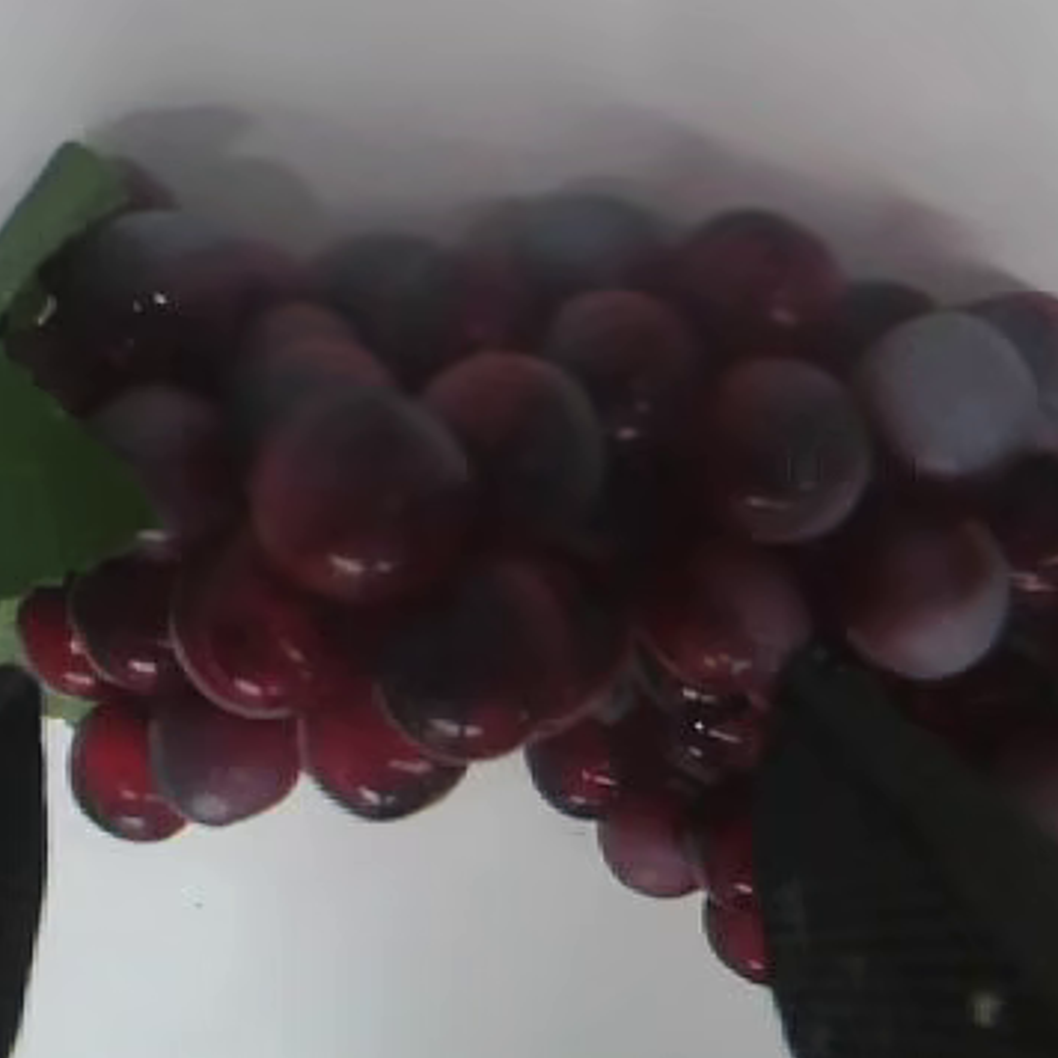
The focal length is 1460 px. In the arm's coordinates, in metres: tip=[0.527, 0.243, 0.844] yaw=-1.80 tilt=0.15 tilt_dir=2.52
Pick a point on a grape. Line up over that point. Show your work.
Grape: pixel (361, 479)
Spot straight below the gripper: (400, 756)
Offset right in the picture ≈ -0.003 m
Offset up in the picture ≈ 0.023 m
Picture right, in the arm's axes = (cos(yaw), sin(yaw)) = (cos(-1.80), sin(-1.80)) = (-0.227, -0.974)
Picture up, in the arm's axes = (-sin(yaw), cos(yaw)) = (0.974, -0.227)
Move = offset right · picture right + offset up · picture up = -0.003 · (-0.227, -0.974) + 0.023 · (0.974, -0.227) = (0.023, -0.002) m
Target = tip + move = (0.527, 0.243) + (0.023, -0.002) = (0.550, 0.241) m
Distance to move = √(0.023² + (-0.002)²) = 0.023 m
Lined up before moving (within 0.02 m)? 0.023 ≥ 0.02, so no
